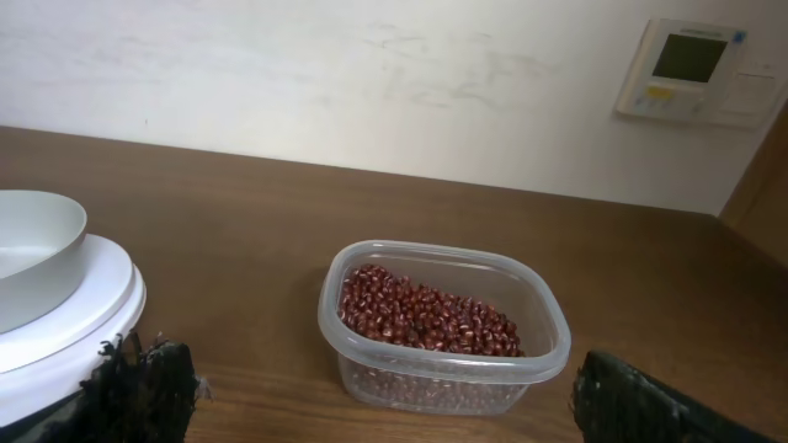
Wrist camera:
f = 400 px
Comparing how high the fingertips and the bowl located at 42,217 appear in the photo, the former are lower.
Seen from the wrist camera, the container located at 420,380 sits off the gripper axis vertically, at 117 millimetres down.
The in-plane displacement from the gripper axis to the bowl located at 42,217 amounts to 260 millimetres to the left and 49 millimetres down.
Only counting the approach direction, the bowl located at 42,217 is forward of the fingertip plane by 195 millimetres.
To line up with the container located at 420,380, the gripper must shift right.
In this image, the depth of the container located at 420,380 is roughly 240 millimetres.
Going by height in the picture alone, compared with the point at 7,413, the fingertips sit higher.
